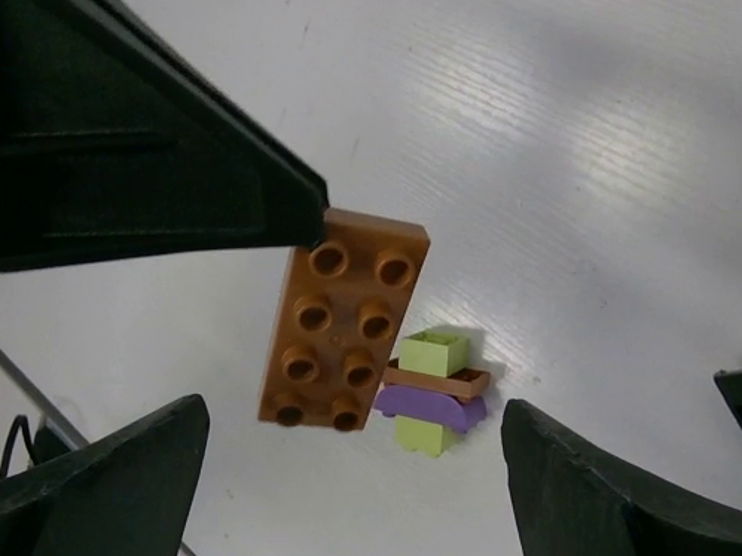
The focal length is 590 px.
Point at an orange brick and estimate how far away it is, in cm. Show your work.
Pixel: (344, 323)
Endpoints: (280, 304), (395, 340)
Size in the image = sqrt((395 - 280)^2 + (340 - 304)^2) = 121 px
True size: about 2.8 cm
Depth = focal length * true size / size in the image = 590 * 2.8 / 121 = 13.7 cm
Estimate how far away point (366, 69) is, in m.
0.360
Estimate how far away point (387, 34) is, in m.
0.350
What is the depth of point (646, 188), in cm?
29.3
